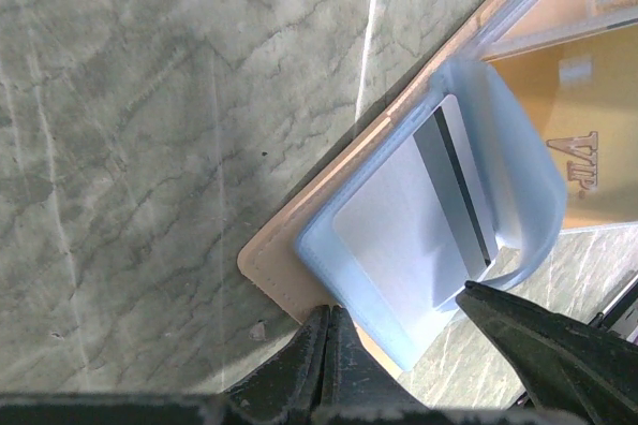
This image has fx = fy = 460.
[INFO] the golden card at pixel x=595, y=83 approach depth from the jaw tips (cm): 4.4
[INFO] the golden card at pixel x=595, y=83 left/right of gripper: right
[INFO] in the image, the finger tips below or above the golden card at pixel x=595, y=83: below
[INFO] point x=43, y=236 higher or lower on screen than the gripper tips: higher
